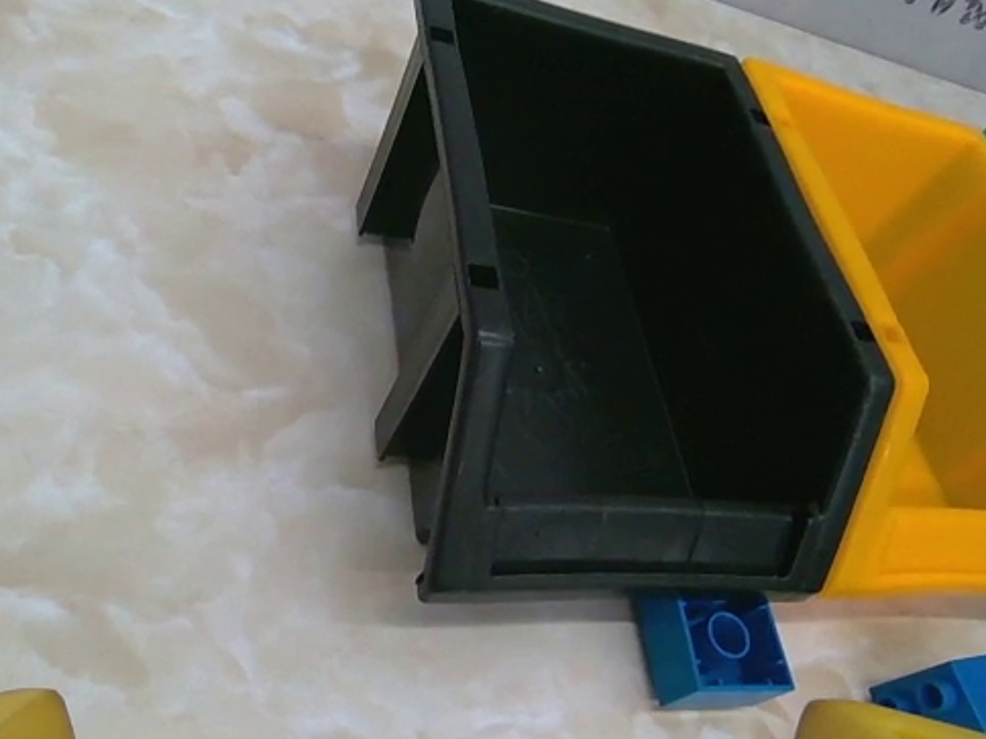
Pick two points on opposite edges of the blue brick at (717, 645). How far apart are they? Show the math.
True size ≈ 3.7 cm
Opposite edges: (646, 660), (776, 634)
Size in pixels = sqrt((776 - 646)^2 + (660 - 634)^2) = 133 px
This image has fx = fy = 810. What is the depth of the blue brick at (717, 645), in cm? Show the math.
Depth = focal length * true size / size in pixels = 810 * 3.7 / 133 = 22.5 cm
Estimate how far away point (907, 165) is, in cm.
31.5
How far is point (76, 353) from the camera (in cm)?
22.5
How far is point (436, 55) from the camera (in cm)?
21.7
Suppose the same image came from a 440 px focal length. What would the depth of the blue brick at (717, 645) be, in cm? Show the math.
Depth = focal length * true size / size in pixels = 440 * 3.7 / 133 = 12.2 cm
